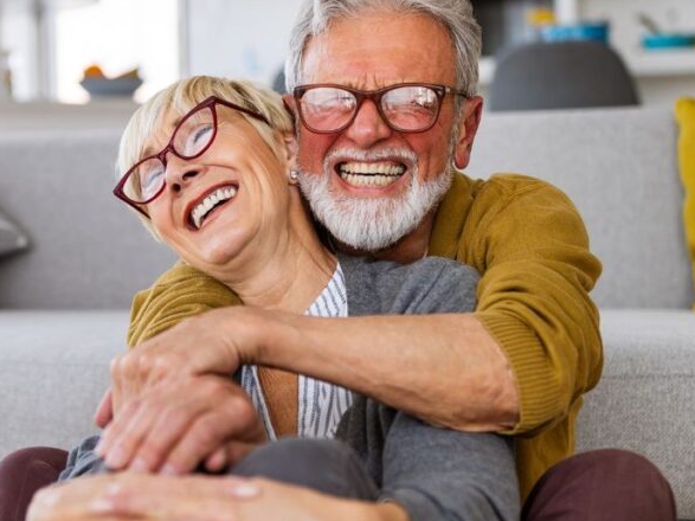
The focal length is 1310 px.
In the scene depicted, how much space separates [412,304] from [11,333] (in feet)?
3.86

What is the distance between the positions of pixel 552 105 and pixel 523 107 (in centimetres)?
8

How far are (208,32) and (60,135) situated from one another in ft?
15.2

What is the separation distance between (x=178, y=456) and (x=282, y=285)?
0.42 m

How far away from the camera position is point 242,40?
7.49m

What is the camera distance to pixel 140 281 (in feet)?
9.43

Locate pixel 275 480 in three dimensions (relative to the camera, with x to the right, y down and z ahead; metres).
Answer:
(-0.06, 0.18, 1.05)

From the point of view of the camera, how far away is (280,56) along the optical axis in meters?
7.39

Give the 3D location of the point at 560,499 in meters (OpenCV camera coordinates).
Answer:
(0.20, 0.22, 1.23)

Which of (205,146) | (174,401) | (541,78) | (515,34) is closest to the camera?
(174,401)

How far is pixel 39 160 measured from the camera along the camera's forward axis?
2975mm

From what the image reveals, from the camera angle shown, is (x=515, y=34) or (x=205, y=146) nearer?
(x=205, y=146)

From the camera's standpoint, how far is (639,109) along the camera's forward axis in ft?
9.09

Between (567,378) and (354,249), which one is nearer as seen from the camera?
(567,378)

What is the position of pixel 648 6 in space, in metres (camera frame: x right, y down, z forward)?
(1.55, -1.31, 6.83)

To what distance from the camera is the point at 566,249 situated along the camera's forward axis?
141 cm

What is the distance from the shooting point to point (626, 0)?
6.84 m

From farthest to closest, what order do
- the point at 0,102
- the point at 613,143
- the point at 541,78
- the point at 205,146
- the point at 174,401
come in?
the point at 0,102
the point at 541,78
the point at 613,143
the point at 205,146
the point at 174,401

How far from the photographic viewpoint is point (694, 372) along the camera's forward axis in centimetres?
195

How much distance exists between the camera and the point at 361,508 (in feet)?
3.32

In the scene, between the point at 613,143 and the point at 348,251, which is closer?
the point at 348,251

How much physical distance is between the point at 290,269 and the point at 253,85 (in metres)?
0.22

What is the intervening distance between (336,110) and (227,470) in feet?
1.75
